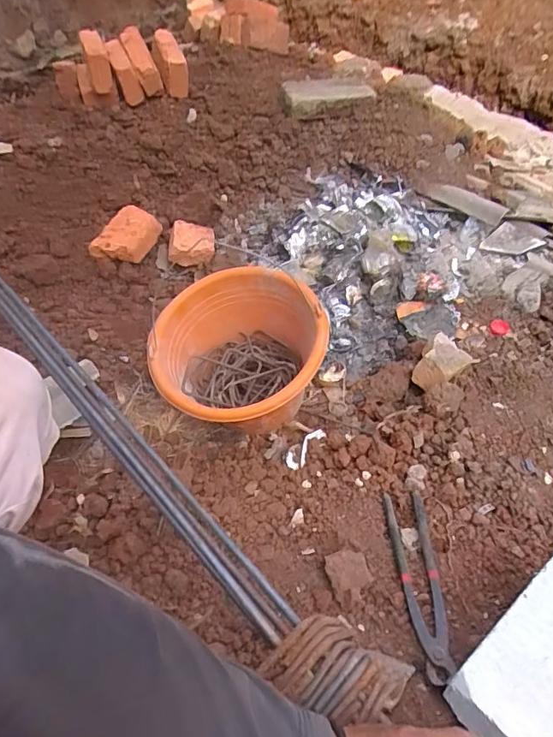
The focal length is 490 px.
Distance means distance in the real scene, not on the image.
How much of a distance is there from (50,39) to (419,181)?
3.878ft

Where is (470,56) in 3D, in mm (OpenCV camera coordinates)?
(591, -952, 1476)

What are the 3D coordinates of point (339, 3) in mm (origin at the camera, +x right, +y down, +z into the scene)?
(213, -1233, 1640)

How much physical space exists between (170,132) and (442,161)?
58.3 cm

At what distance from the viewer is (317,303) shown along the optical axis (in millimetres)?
667

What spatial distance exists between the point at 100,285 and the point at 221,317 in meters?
0.277

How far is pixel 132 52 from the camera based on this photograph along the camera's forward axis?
1.016 meters

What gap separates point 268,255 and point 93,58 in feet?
1.779

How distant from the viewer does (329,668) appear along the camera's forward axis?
1.122 feet

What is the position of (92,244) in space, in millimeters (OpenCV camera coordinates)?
(-332, -224, 876)

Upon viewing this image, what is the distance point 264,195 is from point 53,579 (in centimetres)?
93.2

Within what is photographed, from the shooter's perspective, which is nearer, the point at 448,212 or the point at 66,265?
the point at 66,265

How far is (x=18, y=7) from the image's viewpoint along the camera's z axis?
1.330 metres

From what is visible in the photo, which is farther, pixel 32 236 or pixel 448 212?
pixel 448 212

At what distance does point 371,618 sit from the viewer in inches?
21.90

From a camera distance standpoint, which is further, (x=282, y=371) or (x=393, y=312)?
(x=393, y=312)

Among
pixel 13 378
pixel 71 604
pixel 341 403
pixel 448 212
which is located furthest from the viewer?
pixel 448 212

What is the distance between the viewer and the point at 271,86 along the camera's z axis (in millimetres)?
1188

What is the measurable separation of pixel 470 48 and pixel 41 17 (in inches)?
51.04

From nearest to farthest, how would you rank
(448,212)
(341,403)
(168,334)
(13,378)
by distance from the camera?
(13,378)
(168,334)
(341,403)
(448,212)

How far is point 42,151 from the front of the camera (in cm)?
93.1

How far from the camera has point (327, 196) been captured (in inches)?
41.58

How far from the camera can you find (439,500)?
64.1cm
